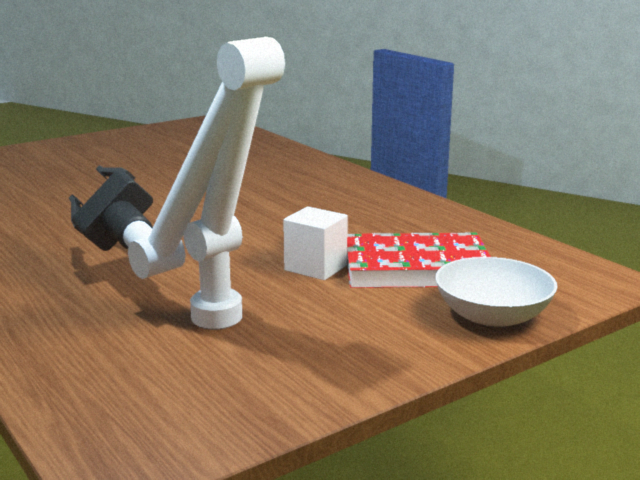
The estimated distance from the book @ (x=406, y=257) to the box @ (x=315, y=243) is 14.3 cm.
The box @ (x=315, y=243) appears at a camera distance of 128.2 cm.
Out of the spot at (x=426, y=82) and the bowl @ (x=495, y=290), closest to the camera is the bowl @ (x=495, y=290).
The distance between the lens and the book @ (x=406, y=257) is 130.6 cm.
The spot at (x=59, y=399) appears at a camera distance of 98.6 cm.
The photo places the spot at (x=524, y=329) at a depth of 114.8 cm.
In the depth comparison of the spot at (x=377, y=232) and the spot at (x=540, y=345), the closer one is the spot at (x=540, y=345).
Looking through the camera, the spot at (x=224, y=247) is about 111.7 cm away.
